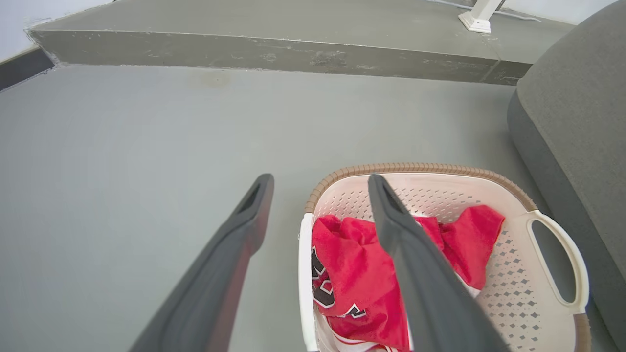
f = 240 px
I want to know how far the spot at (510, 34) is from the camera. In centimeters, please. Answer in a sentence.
The camera is separated from the spot at (510, 34) by 64.7 cm.
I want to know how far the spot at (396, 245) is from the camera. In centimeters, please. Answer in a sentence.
The camera is separated from the spot at (396, 245) by 7.7 cm.
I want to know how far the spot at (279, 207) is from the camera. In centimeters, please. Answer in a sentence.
The camera is separated from the spot at (279, 207) by 39.3 cm.
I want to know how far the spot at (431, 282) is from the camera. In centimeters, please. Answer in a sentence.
The camera is separated from the spot at (431, 282) by 6.2 cm.
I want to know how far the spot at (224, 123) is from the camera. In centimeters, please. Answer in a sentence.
The camera is separated from the spot at (224, 123) by 45.8 cm.
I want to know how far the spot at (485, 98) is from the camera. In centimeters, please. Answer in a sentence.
The camera is separated from the spot at (485, 98) by 60.2 cm.
